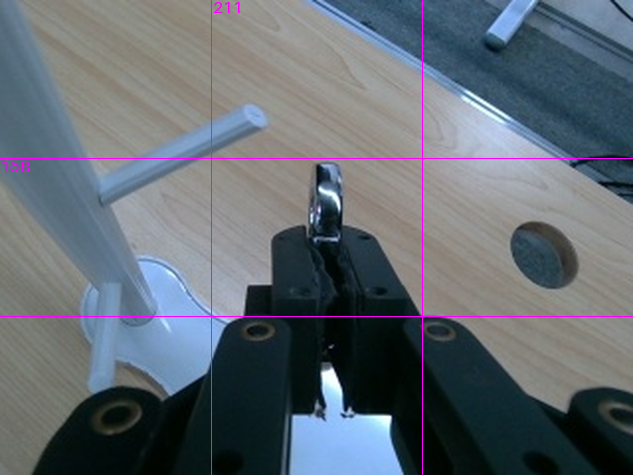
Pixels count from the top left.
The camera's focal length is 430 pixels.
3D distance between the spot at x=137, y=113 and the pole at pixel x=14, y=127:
9 inches
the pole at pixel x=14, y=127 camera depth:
3 inches
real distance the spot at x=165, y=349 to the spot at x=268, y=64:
9 inches
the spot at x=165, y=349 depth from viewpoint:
9 inches
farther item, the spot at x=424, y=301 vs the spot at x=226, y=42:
the spot at x=226, y=42
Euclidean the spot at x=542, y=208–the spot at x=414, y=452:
12 inches
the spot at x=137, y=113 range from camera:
11 inches
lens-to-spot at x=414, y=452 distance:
3 inches
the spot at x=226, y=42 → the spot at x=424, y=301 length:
9 inches
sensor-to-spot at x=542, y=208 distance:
13 inches
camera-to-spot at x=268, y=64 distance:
13 inches
